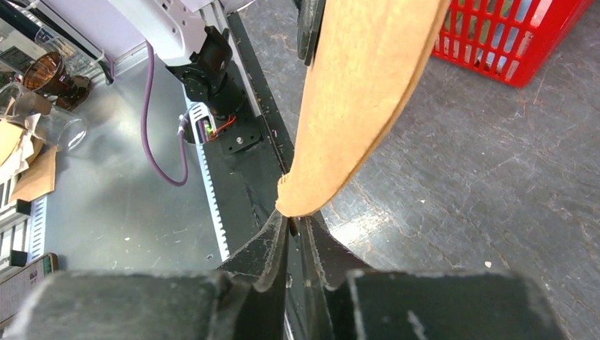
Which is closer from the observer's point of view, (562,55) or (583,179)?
(583,179)

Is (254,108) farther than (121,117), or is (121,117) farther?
(121,117)

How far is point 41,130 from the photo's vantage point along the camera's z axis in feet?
2.10

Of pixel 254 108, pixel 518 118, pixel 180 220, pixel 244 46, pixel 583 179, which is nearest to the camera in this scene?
pixel 583 179

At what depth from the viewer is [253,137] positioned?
520 mm

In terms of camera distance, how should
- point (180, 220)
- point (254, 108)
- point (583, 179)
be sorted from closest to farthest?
point (583, 179)
point (180, 220)
point (254, 108)

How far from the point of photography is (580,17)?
1.422ft

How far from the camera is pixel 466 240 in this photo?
37.0 cm

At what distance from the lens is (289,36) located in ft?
1.97

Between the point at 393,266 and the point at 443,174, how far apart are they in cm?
13.2

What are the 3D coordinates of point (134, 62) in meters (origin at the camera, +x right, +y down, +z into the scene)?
(-0.375, -0.243, 0.726)

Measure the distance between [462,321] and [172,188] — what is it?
21.96 inches

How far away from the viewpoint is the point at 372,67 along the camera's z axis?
6.3 cm

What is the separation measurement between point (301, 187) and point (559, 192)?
1.260 ft

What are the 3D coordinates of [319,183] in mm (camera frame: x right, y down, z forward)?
(6, 4, 95)

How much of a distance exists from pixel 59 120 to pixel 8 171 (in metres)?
0.14

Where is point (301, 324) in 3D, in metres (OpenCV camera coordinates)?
(0.002, 0.187, 0.386)

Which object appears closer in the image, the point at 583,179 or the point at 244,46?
the point at 583,179

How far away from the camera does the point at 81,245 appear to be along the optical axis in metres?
0.55

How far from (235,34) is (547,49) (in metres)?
0.53

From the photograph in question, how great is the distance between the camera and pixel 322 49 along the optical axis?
9.5 centimetres

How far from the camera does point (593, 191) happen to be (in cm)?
35.0

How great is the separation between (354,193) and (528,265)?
207 mm
